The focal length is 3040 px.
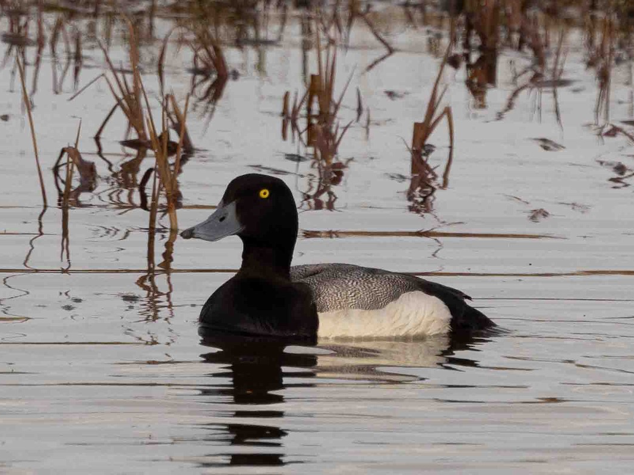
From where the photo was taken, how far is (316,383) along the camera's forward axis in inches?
507

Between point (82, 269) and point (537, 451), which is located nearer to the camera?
point (537, 451)

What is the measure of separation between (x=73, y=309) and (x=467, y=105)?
13082mm

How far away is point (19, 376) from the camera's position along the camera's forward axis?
12.6 m

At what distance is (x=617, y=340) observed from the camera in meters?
14.4

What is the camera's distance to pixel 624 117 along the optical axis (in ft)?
88.2

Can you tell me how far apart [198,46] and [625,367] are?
61.4ft

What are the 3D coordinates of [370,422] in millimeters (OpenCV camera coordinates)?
(205, 709, 11640)

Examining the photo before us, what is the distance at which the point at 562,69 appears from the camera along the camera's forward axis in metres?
29.8

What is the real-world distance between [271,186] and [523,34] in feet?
60.7

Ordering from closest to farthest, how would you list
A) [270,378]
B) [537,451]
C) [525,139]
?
[537,451] < [270,378] < [525,139]

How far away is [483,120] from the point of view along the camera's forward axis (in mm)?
26528

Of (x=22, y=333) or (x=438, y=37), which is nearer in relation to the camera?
(x=22, y=333)

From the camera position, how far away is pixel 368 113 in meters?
25.3

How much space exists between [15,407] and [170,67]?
18.9m

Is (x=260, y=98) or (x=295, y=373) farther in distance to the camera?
(x=260, y=98)

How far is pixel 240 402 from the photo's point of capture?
1222cm

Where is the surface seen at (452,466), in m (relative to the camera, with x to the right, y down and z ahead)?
(0.47, 0.80, 10.60)

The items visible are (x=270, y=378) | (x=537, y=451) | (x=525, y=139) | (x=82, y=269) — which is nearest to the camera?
(x=537, y=451)

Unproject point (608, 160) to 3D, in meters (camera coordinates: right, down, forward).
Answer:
(2.29, -0.60, 23.90)

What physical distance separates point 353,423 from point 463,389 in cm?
127

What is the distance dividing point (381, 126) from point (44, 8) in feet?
33.9

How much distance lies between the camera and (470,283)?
1676 centimetres
